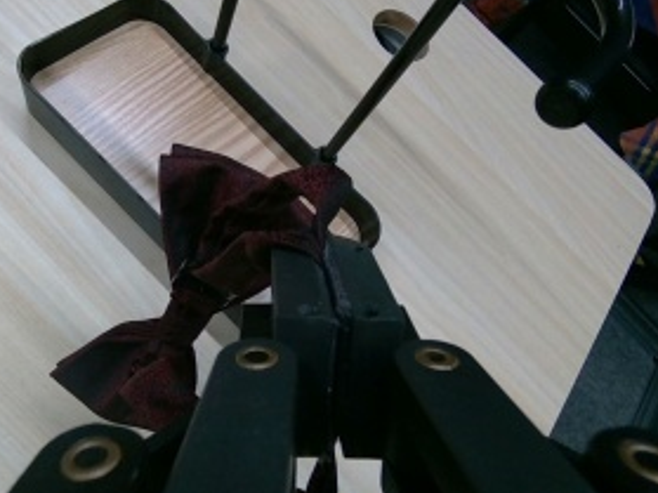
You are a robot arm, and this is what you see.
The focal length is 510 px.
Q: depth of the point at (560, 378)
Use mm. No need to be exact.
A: Approximately 350 millimetres.
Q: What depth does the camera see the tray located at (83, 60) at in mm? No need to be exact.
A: Approximately 277 millimetres.
